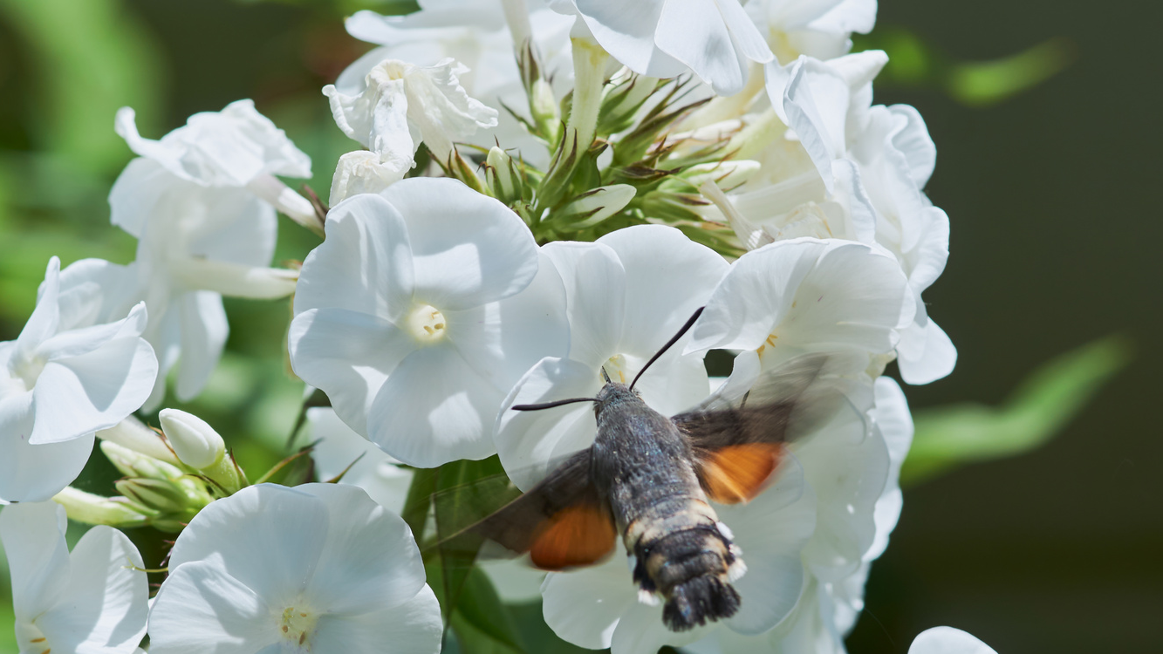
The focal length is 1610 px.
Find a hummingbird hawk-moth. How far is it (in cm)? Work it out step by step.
Location: (665, 485)
Endpoints: (530, 560), (834, 389)
Apparent size = √((834 - 530)² + (560 - 389)²) = 349 px
Actual size ≈ 3.0 cm
Distance from the camera = focal length × actual size / apparent size = 1610 × 3.0 / 349 = 13.8 cm
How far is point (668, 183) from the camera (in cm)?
16.5
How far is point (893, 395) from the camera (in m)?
0.172
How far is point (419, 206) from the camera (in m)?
0.139
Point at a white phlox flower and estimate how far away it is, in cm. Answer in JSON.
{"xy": [832, 546], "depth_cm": 15.6}
